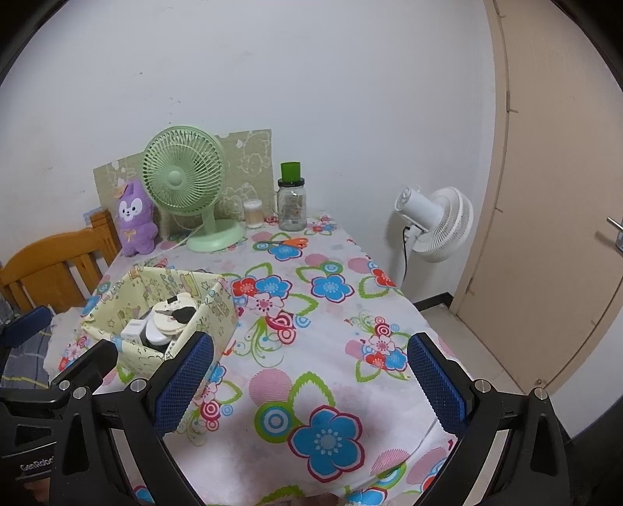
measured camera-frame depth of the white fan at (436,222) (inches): 28.3
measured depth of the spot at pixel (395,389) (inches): 10.6
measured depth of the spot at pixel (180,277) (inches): 13.1
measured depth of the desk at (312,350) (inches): 13.0
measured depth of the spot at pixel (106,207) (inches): 21.8
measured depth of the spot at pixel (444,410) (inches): 2.6
